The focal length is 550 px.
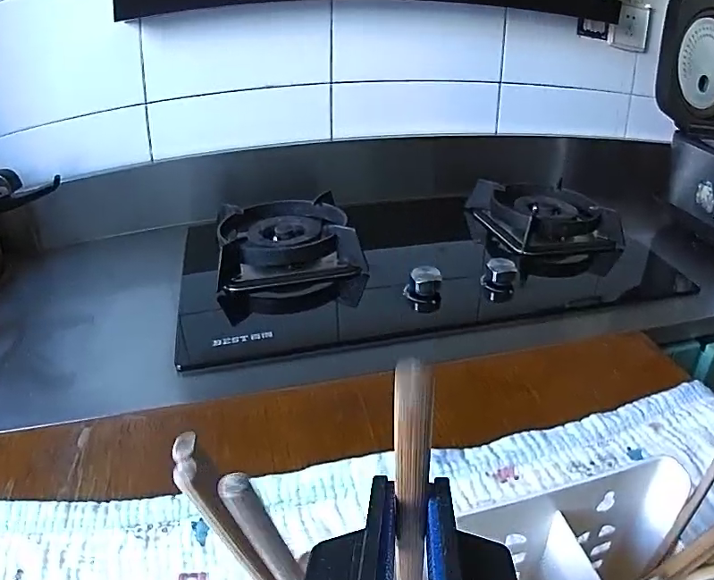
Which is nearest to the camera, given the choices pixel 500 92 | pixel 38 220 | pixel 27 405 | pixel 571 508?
pixel 571 508

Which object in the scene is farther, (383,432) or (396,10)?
(396,10)

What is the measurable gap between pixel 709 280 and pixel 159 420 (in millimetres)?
821

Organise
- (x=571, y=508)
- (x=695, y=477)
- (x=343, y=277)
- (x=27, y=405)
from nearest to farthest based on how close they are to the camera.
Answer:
(x=571, y=508)
(x=695, y=477)
(x=27, y=405)
(x=343, y=277)

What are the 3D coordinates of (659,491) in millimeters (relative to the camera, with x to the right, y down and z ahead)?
(158, 103, 243)

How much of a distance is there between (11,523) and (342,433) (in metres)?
0.314

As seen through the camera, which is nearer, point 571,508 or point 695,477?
point 571,508

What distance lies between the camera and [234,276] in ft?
2.402

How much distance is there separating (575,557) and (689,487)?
7.0 cm

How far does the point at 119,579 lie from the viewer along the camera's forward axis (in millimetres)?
336

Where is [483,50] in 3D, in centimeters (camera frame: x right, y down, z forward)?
(22.7, -46.1, 96.1)

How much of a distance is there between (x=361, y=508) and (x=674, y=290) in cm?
60.4

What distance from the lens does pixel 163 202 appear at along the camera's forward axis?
94.1 centimetres

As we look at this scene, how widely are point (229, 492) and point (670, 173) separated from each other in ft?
3.441

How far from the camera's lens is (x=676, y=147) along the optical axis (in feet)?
2.907

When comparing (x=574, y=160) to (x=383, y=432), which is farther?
(x=574, y=160)

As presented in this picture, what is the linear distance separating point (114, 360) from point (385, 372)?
321 mm

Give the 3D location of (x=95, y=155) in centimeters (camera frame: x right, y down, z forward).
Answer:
(-47.3, -25.0, 89.7)

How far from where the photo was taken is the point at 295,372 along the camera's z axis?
58.2 centimetres

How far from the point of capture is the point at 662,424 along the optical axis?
1.495ft

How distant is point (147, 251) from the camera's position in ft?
2.854

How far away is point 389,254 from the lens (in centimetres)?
83.0

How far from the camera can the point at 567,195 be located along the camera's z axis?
922 mm
